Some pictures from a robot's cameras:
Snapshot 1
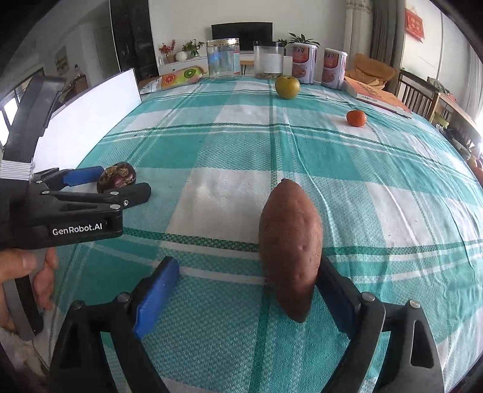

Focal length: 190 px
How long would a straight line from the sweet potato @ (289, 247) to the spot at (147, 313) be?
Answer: Estimated: 7.5 cm.
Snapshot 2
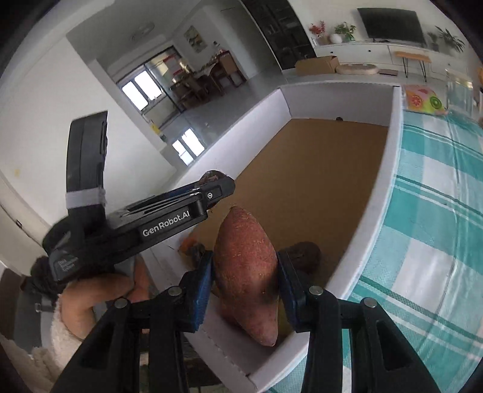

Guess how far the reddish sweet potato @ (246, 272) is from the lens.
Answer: 9.5 cm, roughly.
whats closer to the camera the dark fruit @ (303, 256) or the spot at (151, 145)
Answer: The closer one is the dark fruit @ (303, 256).
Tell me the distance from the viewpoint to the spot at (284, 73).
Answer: Depth: 261.1 cm.
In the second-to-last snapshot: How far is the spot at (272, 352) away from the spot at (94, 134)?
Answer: 39.0 cm
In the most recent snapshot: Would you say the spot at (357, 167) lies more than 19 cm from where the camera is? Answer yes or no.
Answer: Yes.
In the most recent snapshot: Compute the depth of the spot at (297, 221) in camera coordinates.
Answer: Its depth is about 26.3 cm.
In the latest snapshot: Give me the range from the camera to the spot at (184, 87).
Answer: Somewhere near 386.7 cm.
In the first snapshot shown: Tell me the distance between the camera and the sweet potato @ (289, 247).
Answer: About 8.8 cm.
